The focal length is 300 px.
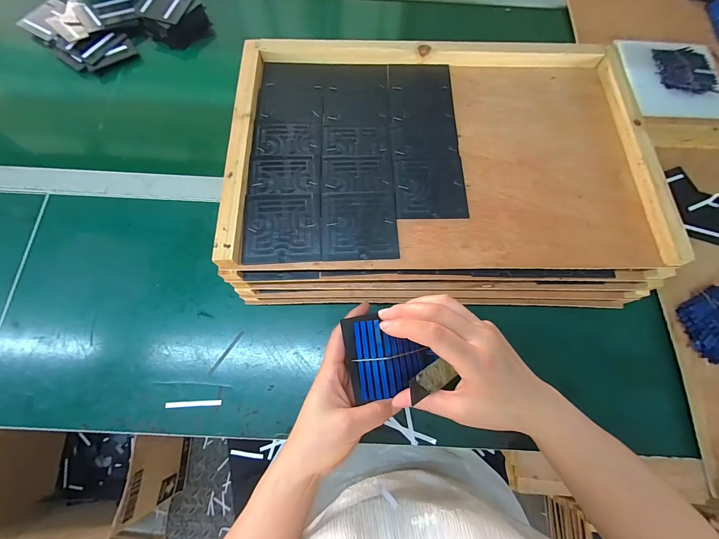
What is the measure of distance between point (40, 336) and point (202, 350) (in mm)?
204

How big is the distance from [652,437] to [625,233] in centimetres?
24.8

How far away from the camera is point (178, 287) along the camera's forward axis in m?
0.40

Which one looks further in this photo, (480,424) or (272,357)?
(272,357)

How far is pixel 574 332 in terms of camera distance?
1.303 feet

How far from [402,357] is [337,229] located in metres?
0.14

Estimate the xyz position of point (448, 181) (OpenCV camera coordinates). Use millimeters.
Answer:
(101, -100, 343)

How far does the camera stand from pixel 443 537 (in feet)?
0.77

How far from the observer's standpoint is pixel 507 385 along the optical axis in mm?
234

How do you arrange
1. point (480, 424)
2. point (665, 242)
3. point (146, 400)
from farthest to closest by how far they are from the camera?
point (146, 400), point (665, 242), point (480, 424)

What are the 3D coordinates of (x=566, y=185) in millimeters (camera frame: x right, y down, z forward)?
(234, -95, 343)

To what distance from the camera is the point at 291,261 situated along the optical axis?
0.31 m

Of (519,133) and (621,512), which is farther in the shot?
(519,133)

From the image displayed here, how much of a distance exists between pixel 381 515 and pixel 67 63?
0.77m

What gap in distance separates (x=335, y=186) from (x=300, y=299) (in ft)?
0.46

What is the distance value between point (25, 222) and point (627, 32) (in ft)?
3.41

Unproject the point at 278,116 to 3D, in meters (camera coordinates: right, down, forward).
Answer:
(-0.098, -0.184, 0.364)

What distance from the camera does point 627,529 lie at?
0.831 ft

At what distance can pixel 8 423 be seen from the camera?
0.36m

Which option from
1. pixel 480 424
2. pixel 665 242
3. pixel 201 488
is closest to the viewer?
pixel 480 424

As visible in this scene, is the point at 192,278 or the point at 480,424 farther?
the point at 192,278

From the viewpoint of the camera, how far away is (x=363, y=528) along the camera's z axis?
25.1 cm

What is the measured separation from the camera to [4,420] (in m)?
0.36
